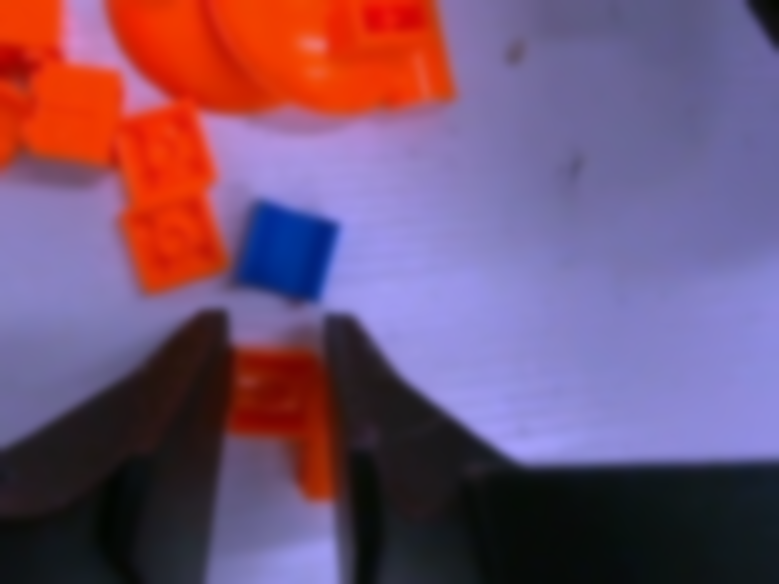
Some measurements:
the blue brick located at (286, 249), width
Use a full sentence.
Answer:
In reality, the blue brick located at (286, 249) is 1.7 centimetres wide.
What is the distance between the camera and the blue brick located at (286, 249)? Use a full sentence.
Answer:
Seen from the camera, the blue brick located at (286, 249) lies at a depth of 15.1 centimetres.
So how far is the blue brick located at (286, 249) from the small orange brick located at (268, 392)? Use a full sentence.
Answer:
From the blue brick located at (286, 249) to the small orange brick located at (268, 392) it is 2.7 centimetres.
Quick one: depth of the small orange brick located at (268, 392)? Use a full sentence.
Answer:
From where the picture was taken, the small orange brick located at (268, 392) is about 15.1 centimetres away.
